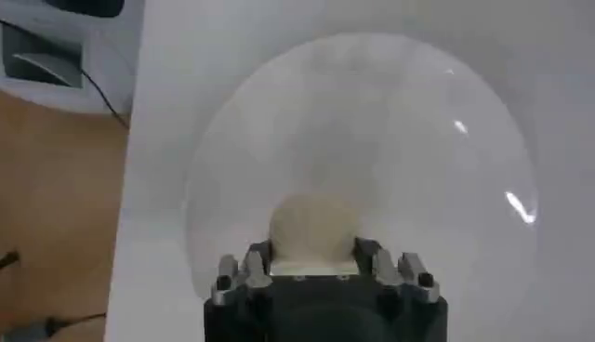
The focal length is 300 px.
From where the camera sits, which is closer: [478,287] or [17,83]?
[478,287]

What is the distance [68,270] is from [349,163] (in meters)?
1.117

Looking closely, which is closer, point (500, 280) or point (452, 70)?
point (452, 70)

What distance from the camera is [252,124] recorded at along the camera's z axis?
247 millimetres

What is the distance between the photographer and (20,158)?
3.100ft

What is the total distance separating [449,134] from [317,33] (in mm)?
148

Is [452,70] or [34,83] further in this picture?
[34,83]

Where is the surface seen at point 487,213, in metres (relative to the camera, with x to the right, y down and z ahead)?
(0.176, 0.036, 0.282)

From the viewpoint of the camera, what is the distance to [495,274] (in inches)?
11.23

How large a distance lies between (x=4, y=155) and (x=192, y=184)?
1.097 metres

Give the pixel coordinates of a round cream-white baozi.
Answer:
(314, 226)

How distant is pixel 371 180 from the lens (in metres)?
0.273

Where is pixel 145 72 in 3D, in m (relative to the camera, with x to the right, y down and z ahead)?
(-0.129, -0.085, 0.251)

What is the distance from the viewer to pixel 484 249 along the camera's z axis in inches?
11.19

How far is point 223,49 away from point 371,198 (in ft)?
0.599

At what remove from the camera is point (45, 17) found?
69.3 cm

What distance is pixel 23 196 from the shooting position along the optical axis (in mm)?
952

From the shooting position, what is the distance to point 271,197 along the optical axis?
0.262m
